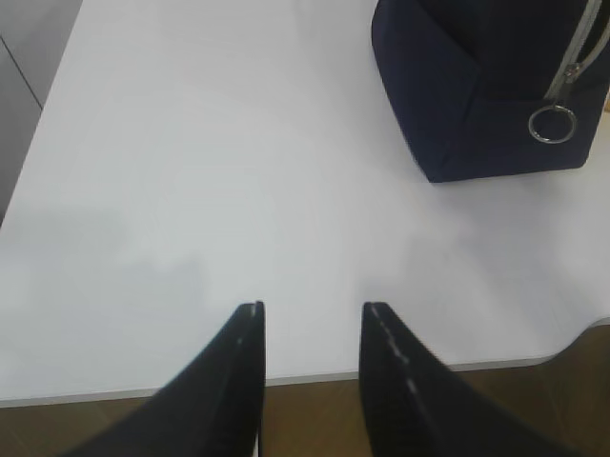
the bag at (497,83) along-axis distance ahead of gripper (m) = 0.231
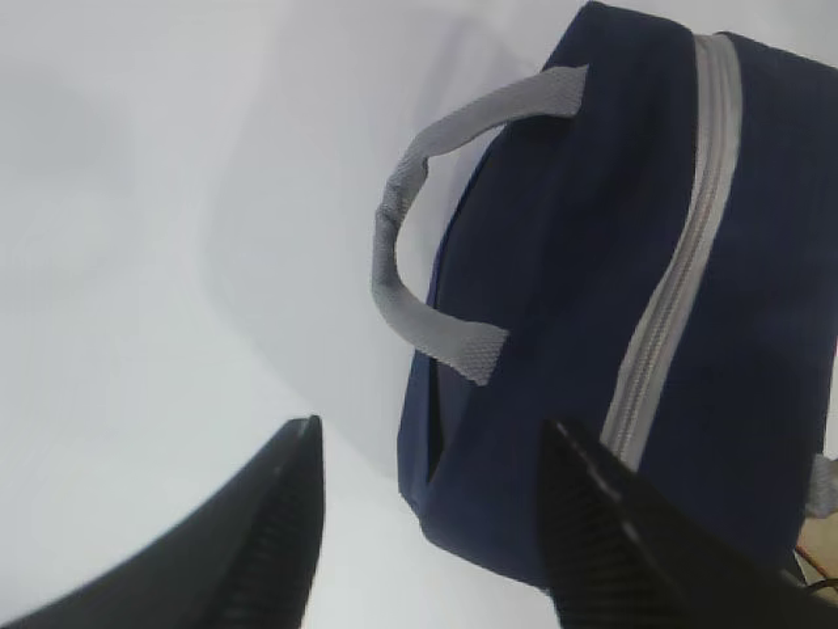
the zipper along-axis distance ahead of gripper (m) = 0.091
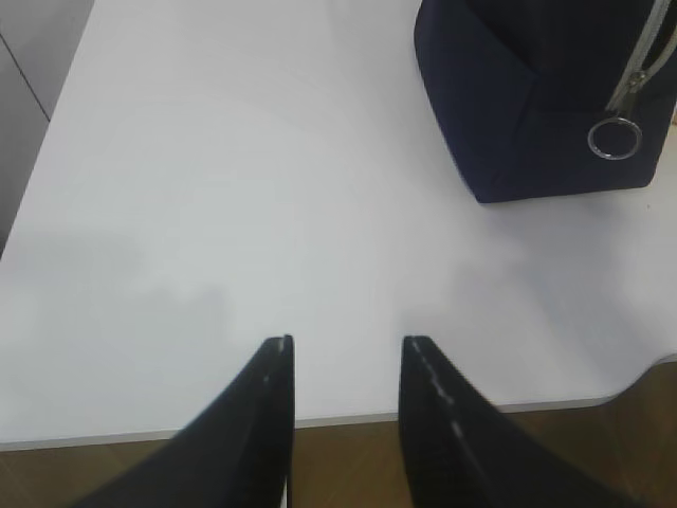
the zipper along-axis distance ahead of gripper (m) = 0.227
